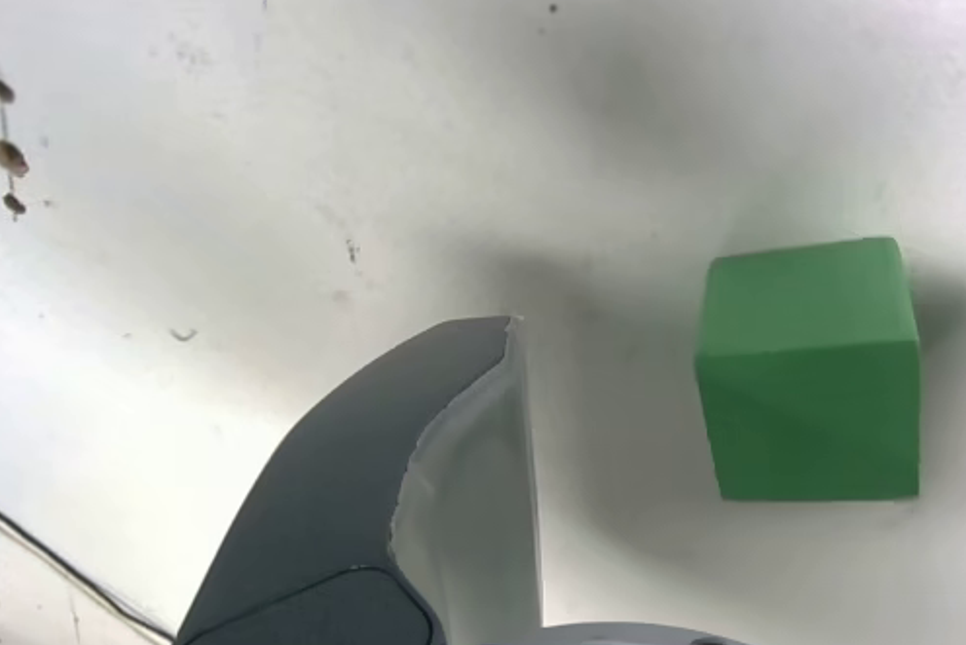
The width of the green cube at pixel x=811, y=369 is 39 mm.
